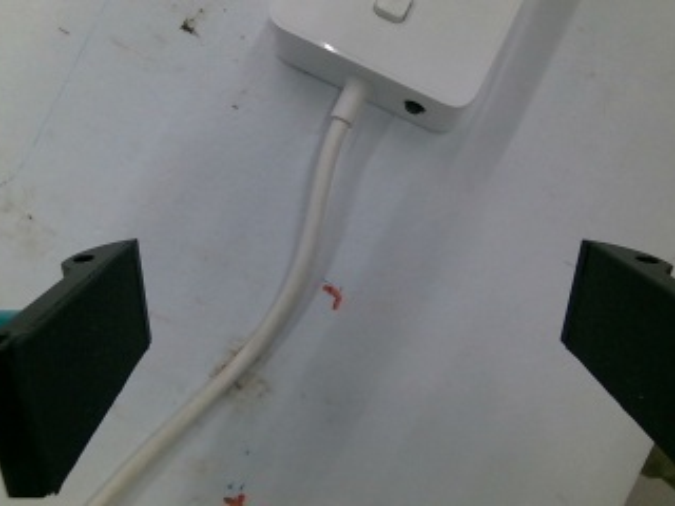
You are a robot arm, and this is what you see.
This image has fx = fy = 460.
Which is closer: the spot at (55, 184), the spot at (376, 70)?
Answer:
the spot at (376, 70)
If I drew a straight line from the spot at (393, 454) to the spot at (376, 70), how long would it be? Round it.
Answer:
approximately 0.16 metres
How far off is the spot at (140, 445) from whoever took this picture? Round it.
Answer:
approximately 0.19 metres
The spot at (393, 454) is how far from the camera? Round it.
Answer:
approximately 0.19 metres
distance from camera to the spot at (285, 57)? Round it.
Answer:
approximately 0.20 metres
